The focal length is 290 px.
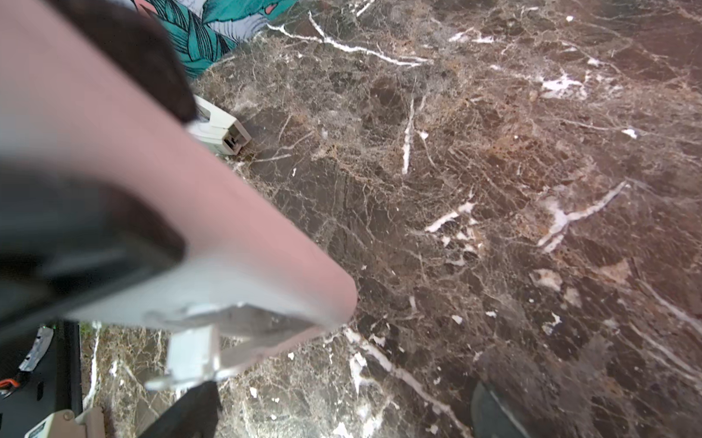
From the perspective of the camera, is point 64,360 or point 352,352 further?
point 64,360

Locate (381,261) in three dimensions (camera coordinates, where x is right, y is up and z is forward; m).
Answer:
(0.022, -0.030, 0.217)

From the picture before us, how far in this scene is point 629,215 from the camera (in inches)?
7.34

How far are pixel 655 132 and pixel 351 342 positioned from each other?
24.9 centimetres

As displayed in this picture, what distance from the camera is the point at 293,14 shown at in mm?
447

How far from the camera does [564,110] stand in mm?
236

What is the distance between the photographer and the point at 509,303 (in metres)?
0.180

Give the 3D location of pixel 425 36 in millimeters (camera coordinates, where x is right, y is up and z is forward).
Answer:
(82, 188, 331)

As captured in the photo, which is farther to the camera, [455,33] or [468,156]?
[455,33]

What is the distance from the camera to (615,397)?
0.146 m

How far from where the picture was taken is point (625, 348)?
155mm

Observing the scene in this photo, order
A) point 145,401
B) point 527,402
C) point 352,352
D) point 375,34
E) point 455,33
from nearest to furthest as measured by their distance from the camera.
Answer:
point 527,402
point 352,352
point 145,401
point 455,33
point 375,34

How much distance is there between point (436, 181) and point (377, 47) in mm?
196

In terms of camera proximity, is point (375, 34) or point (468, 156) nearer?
point (468, 156)

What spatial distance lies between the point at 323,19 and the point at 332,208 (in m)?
0.301

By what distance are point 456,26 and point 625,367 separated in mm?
318

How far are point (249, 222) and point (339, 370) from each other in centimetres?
16.5

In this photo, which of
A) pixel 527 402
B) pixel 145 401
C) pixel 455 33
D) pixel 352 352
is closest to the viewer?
pixel 527 402

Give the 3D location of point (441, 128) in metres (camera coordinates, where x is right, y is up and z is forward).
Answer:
(0.080, 0.074, 0.262)

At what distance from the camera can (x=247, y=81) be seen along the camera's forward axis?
393mm

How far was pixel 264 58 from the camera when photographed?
411 mm

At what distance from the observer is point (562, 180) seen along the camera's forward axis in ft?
0.685

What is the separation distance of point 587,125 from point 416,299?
0.178 meters
